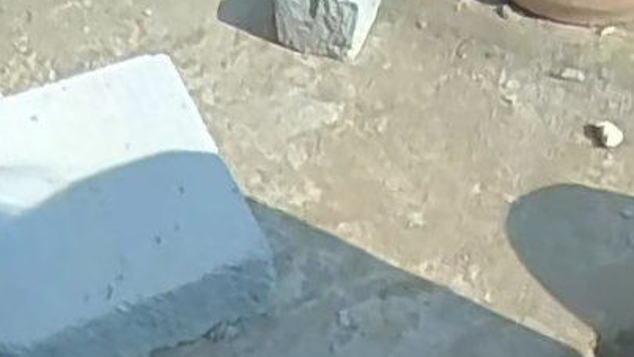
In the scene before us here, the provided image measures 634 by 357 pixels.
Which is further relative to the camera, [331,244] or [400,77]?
[400,77]

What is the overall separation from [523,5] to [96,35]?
0.431 m

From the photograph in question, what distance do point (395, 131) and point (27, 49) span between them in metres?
0.395

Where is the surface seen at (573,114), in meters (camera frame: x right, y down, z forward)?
(0.224, -0.056, 0.832)

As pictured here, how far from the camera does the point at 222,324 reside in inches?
27.89

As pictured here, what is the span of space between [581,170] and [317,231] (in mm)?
227

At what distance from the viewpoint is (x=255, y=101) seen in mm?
885

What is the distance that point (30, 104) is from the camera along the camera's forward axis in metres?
0.773

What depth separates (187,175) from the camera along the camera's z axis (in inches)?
28.30

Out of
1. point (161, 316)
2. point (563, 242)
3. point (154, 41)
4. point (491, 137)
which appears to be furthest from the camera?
point (154, 41)

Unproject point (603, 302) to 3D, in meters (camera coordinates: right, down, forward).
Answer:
(0.211, 0.092, 0.702)

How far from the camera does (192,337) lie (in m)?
0.708

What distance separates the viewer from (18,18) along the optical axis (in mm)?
1002

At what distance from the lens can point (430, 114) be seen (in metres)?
0.861

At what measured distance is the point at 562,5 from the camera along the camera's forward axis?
909mm

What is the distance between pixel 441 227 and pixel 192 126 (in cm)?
21.6

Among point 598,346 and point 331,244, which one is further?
point 331,244

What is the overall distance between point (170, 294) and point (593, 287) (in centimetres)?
31.2

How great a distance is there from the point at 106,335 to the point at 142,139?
0.164m

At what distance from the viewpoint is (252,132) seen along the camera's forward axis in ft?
2.817

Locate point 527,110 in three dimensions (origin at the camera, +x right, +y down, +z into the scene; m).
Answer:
(0.187, -0.060, 0.845)

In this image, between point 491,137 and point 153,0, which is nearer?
point 491,137

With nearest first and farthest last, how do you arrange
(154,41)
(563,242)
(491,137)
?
(563,242) < (491,137) < (154,41)
